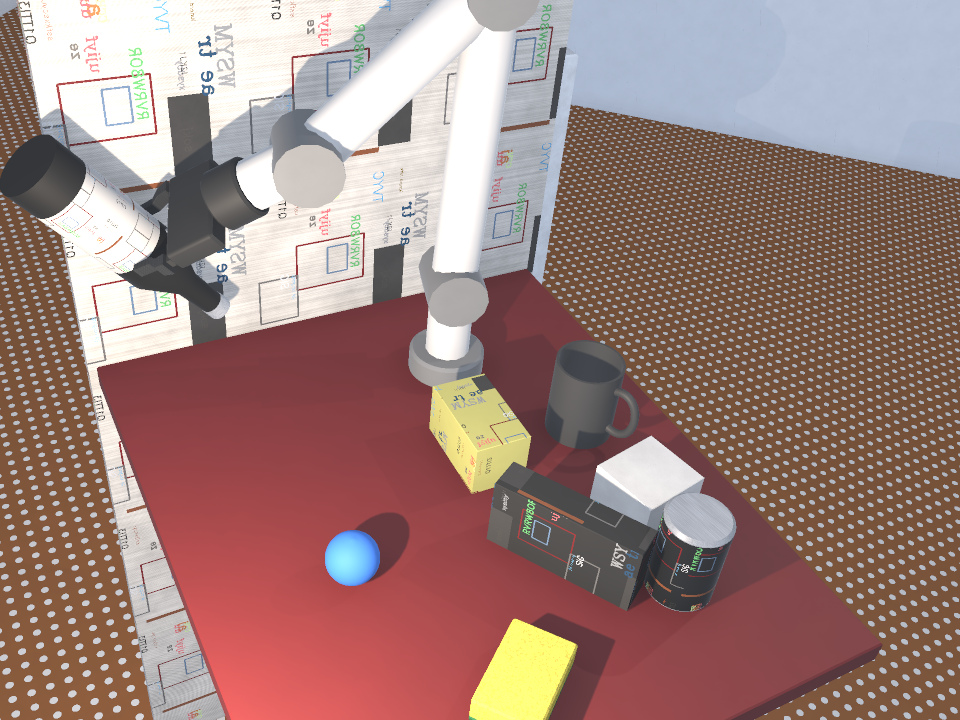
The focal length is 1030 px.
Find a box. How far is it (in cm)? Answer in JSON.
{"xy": [477, 431], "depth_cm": 116.4}
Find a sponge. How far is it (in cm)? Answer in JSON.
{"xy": [524, 675], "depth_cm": 96.3}
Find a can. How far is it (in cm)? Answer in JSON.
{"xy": [689, 551], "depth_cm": 101.8}
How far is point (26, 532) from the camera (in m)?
2.16
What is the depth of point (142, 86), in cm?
110.5
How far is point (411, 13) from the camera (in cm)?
120.7
